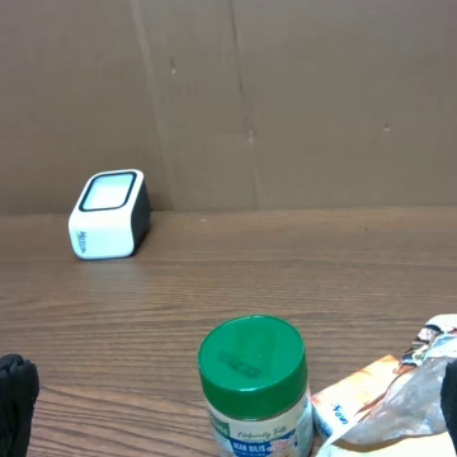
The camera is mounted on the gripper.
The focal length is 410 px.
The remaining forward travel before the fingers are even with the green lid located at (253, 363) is 11 cm.
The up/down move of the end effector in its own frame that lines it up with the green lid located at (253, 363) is 10 cm down.
